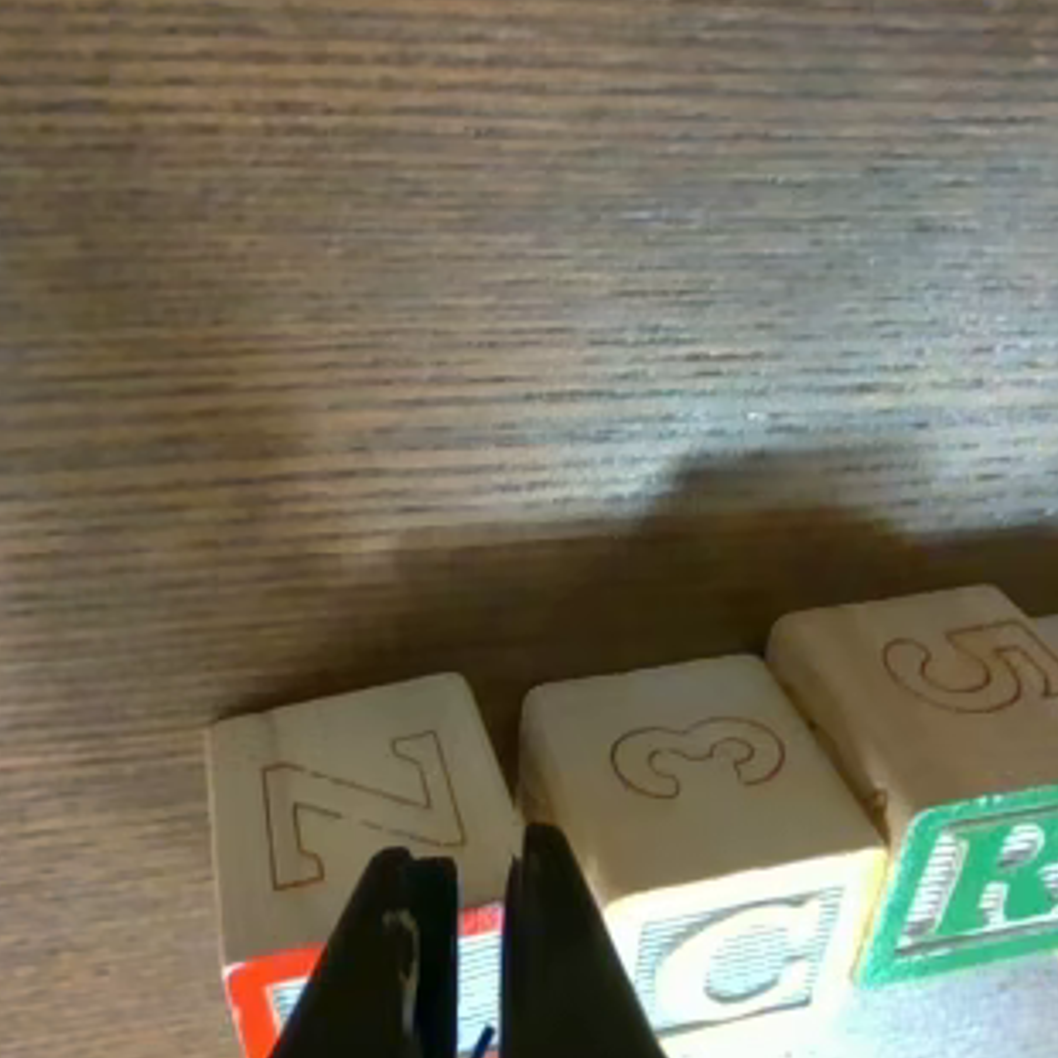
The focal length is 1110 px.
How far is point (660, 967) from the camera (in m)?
0.111
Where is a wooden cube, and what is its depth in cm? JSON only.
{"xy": [677, 769], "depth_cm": 11.6}
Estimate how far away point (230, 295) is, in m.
0.096
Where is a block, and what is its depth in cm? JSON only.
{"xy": [933, 687], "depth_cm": 11.9}
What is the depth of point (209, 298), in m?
0.095
